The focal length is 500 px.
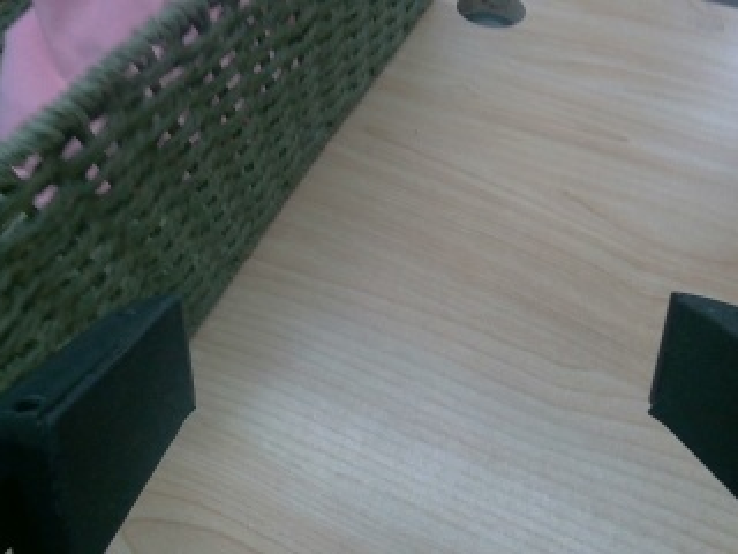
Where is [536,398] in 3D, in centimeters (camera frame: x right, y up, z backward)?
(6.9, -5.0, -20.6)

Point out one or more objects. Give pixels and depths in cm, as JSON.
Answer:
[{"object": "pink cloth", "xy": [63, 54], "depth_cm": 24.8}]

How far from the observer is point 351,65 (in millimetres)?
268

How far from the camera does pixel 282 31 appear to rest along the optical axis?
19.2cm

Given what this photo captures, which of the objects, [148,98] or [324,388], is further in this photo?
[324,388]

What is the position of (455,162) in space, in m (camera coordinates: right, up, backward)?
(0.048, 0.063, -0.276)

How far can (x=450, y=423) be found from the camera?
0.20 meters

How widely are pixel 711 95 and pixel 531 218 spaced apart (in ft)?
0.54

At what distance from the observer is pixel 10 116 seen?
0.25 metres

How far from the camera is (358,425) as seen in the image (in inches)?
7.86

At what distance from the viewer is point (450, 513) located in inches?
7.22

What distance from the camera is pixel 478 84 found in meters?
0.31

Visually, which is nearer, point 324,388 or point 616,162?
point 324,388

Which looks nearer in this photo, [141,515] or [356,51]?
[141,515]

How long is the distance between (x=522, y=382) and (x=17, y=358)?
177mm

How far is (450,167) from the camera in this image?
0.900ft

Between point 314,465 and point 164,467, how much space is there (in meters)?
0.06

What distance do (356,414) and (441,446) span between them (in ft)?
0.12
